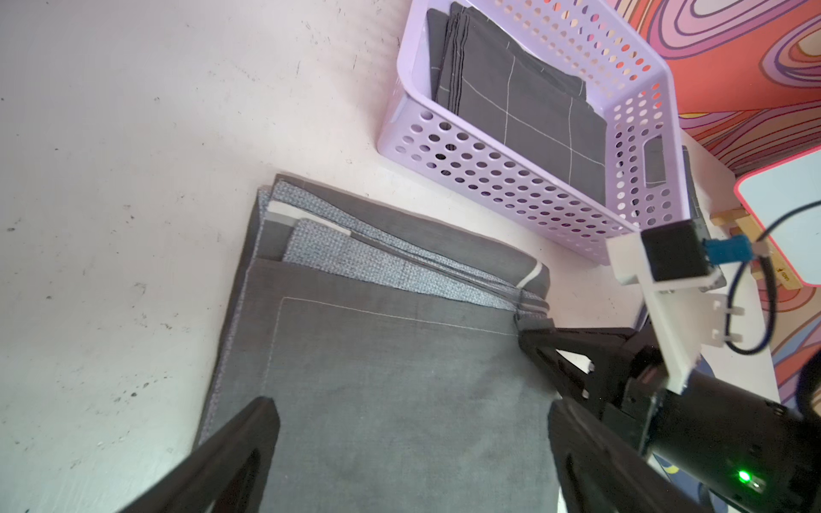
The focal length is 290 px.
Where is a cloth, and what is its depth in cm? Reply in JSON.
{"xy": [411, 396], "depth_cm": 19.9}
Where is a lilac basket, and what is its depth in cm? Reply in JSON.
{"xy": [577, 34], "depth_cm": 34.8}
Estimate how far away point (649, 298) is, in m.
0.177
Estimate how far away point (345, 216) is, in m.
0.206
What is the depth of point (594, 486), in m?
0.077
